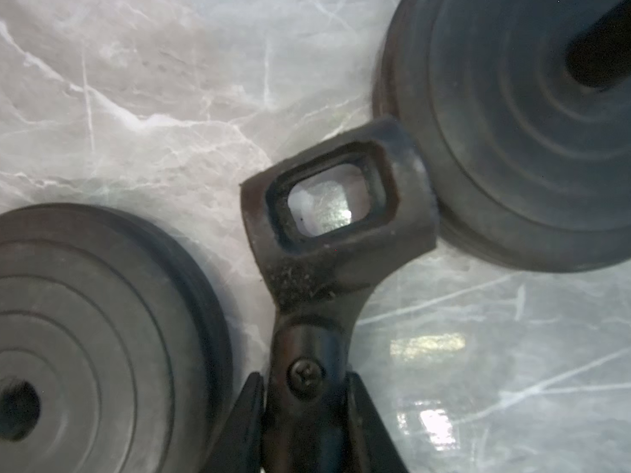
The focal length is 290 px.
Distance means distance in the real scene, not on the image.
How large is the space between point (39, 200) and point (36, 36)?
2.36 inches

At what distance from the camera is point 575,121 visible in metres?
0.08

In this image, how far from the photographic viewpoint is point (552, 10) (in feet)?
0.28

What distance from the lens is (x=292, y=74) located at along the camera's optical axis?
10.5cm

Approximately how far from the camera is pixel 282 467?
0.08 meters

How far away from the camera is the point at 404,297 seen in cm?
10.4

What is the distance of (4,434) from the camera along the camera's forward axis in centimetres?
8.3

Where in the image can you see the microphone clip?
(330, 263)

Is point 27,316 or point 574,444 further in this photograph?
point 574,444

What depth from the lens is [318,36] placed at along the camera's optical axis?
10.5 cm

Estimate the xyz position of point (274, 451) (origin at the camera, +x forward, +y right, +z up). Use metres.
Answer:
(0.078, -0.011, -0.053)

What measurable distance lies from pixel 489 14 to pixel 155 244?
4.89 inches

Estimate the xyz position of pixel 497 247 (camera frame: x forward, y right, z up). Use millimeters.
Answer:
(90, 56, -3)

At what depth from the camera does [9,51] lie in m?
0.10

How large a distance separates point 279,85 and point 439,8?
56mm

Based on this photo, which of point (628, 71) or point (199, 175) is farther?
point (199, 175)

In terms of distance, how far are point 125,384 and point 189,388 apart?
0.060 feet
